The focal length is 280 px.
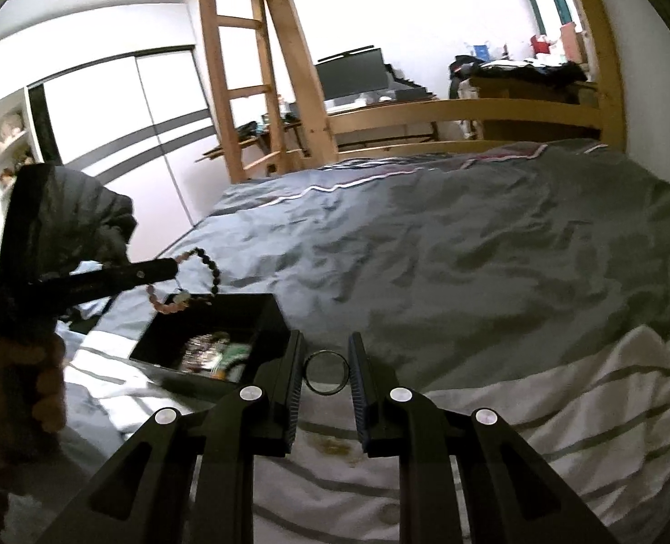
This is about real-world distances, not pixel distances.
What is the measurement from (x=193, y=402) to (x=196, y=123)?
2.779 m

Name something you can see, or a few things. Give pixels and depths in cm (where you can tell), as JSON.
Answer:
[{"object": "ring", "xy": [326, 372]}, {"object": "open black box", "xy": [237, 316], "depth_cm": 33.3}, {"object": "bed", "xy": [464, 262], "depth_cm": 36.4}]

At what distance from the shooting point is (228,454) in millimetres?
53

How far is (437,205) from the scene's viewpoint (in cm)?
50.3

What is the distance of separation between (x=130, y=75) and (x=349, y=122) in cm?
214.0

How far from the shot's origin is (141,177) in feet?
5.817

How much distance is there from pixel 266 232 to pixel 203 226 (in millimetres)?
281

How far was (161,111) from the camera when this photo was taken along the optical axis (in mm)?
1817

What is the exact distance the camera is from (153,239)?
1.964 m

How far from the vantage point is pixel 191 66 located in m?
1.985

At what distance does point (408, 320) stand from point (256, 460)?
21.8 centimetres

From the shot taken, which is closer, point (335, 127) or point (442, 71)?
point (335, 127)

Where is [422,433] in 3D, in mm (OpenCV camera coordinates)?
(23, 42, 62)

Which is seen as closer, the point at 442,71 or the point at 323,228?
the point at 323,228

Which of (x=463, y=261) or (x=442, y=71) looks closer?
(x=463, y=261)

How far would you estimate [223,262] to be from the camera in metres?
0.513

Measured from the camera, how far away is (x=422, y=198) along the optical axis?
1.739 ft

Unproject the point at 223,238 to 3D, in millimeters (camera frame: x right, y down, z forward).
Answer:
(-252, -76, 600)
